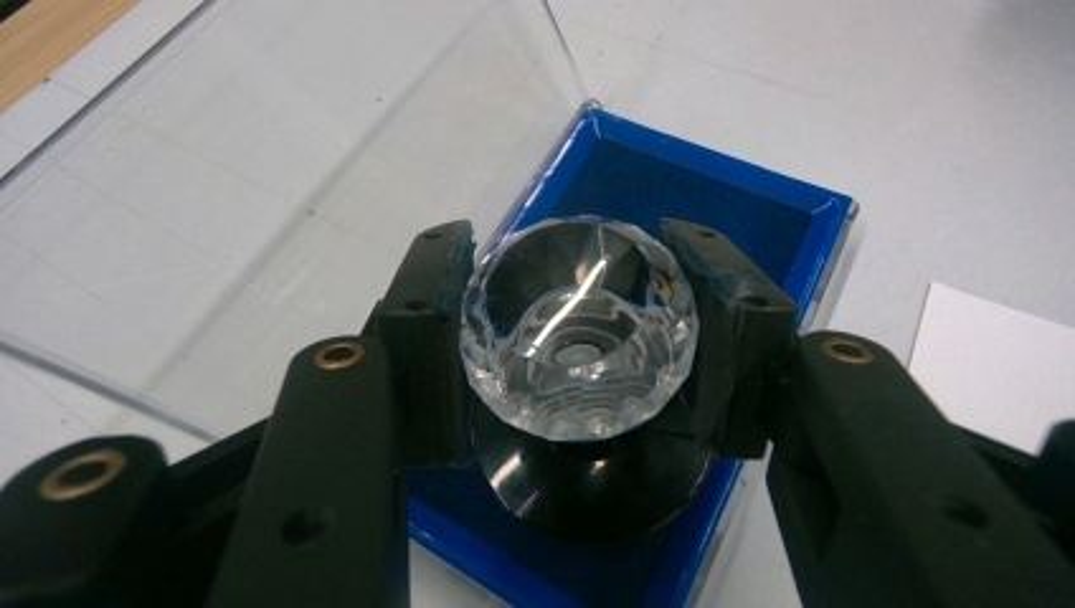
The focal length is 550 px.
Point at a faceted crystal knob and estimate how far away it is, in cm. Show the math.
Position in the image: (579, 323)
Edges: (579, 219), (579, 439)
Size in pixels = 439 - 219 = 220 px
Actual size ≈ 4.0 cm
Distance from the camera = focal length * actual size / size in pixels = 550 * 4.0 / 220 = 10.0 cm
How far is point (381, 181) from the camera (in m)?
0.190
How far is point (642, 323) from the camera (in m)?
0.096
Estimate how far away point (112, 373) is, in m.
0.168
